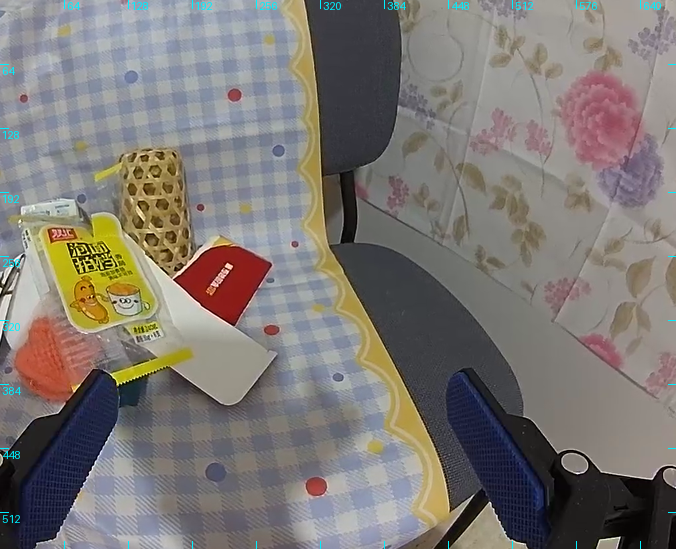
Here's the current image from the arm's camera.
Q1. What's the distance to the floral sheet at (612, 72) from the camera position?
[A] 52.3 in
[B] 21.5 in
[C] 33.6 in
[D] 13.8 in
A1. [D] 13.8 in

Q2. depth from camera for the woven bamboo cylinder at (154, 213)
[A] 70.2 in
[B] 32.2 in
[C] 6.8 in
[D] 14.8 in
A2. [D] 14.8 in

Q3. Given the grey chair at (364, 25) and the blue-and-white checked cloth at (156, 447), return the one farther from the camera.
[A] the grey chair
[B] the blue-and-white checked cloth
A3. [A] the grey chair

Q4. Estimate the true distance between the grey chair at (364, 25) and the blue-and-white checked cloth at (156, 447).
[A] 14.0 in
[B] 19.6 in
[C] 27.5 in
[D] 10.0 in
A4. [B] 19.6 in

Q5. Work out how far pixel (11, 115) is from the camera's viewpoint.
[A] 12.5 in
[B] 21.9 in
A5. [A] 12.5 in

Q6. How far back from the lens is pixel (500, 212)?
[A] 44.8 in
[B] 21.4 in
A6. [B] 21.4 in

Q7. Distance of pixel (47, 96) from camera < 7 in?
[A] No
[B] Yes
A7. [A] No

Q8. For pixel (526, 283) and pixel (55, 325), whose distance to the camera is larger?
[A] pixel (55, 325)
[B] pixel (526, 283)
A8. [B] pixel (526, 283)

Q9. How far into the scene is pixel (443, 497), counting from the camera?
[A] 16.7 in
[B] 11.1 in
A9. [B] 11.1 in

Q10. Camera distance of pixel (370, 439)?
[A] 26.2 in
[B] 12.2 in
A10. [B] 12.2 in

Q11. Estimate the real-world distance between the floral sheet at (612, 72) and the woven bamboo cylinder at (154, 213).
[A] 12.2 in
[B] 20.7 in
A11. [B] 20.7 in

